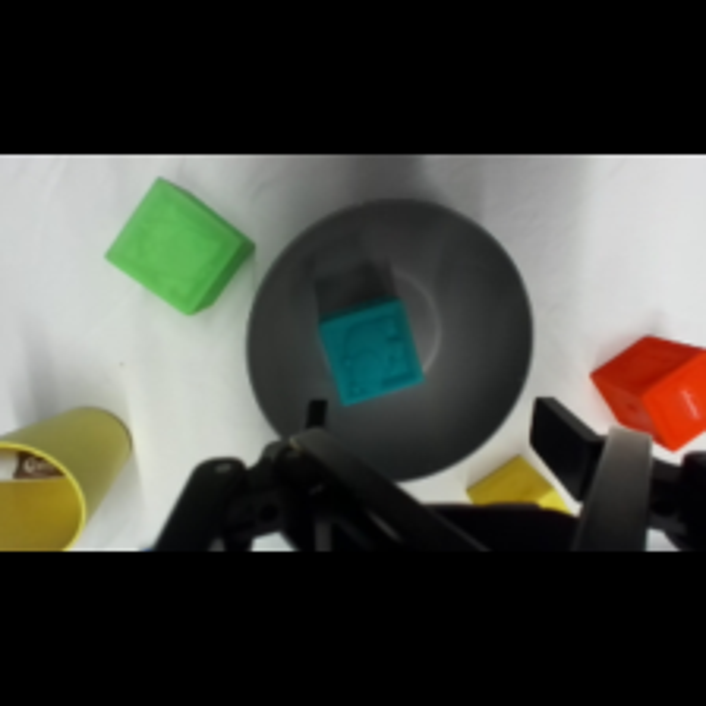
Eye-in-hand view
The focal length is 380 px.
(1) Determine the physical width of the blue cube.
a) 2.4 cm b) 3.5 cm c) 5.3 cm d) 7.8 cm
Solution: c)
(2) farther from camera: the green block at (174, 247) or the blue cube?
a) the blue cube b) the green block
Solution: a)
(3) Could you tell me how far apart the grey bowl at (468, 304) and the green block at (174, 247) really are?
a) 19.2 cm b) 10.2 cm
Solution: a)
